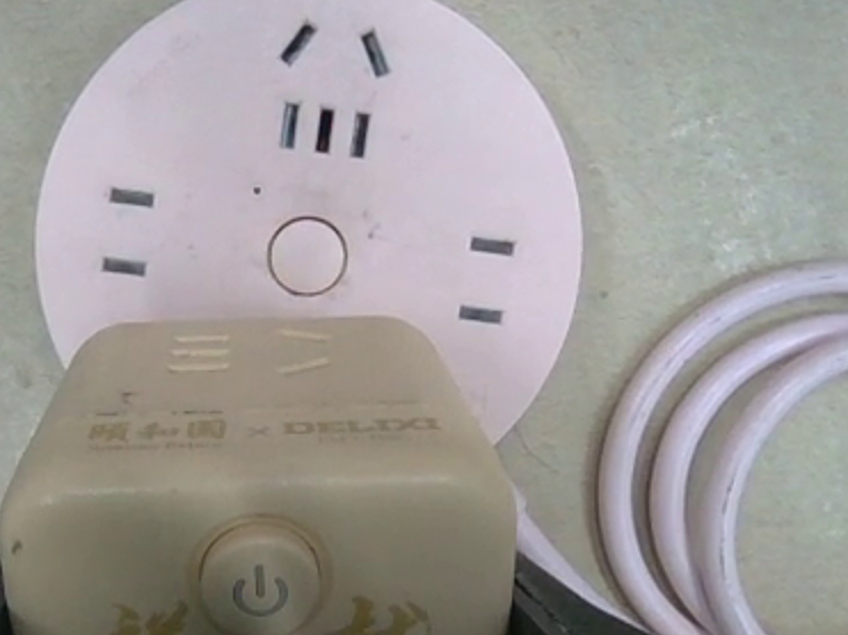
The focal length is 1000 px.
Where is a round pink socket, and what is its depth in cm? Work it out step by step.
Position in the image: (312, 165)
Edges: (58, 140), (580, 234)
Size in the image = sqrt((580 - 58)^2 + (234 - 140)^2) = 530 px
True size: about 9.6 cm
Depth = focal length * true size / size in the image = 1000 * 9.6 / 530 = 18.1 cm
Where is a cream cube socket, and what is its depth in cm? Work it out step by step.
Position in the image: (257, 521)
Edges: (9, 604), (510, 588)
Size in the image = sqrt((510 - 9)^2 + (604 - 588)^2) = 501 px
True size: about 5.2 cm
Depth = focal length * true size / size in the image = 1000 * 5.2 / 501 = 10.4 cm
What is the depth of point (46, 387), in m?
0.217
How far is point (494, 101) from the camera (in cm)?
17.6
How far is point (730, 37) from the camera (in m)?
0.201
